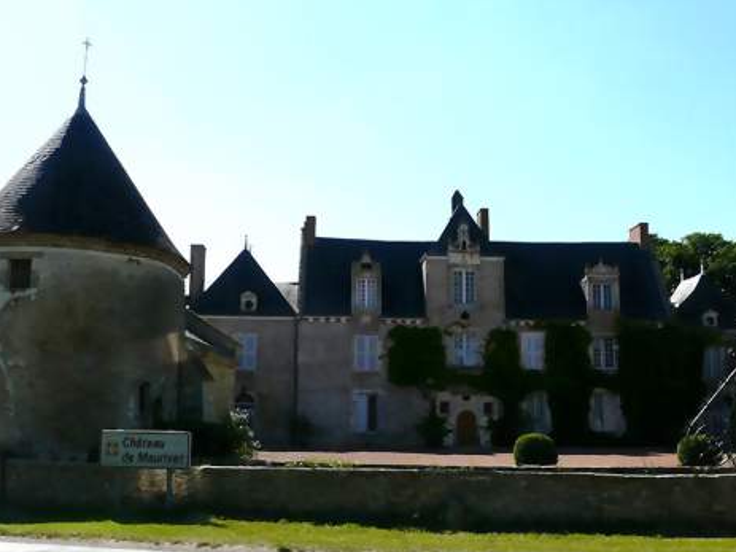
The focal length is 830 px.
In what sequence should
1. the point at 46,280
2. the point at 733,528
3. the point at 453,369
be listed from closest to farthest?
the point at 733,528, the point at 46,280, the point at 453,369

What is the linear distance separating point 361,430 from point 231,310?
769 centimetres

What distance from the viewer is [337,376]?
3550 centimetres

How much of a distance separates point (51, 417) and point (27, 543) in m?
6.71

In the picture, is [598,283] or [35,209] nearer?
[35,209]

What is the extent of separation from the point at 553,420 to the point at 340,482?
2411 cm

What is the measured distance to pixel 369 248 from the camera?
38885 millimetres

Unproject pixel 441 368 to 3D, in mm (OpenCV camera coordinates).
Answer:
(3154, 3981, 35545)

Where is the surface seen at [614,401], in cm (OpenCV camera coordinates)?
(1081, 551, 3606)

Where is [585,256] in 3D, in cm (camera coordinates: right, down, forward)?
(1045, -90, 3971)

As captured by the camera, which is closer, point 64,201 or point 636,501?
point 636,501

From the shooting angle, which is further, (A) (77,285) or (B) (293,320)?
(B) (293,320)

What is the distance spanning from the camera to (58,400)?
681 inches

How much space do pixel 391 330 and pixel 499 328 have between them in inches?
188

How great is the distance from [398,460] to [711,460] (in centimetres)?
981

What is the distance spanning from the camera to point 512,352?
118ft

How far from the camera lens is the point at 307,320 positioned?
118 feet

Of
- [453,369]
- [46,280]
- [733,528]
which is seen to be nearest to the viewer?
[733,528]

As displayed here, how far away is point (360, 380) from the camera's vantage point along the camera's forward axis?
35.6 m

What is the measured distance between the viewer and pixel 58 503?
14.5 m

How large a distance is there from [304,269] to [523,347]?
10.4 metres

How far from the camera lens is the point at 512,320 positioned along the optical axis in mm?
36597

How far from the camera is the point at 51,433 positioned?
17.2 metres
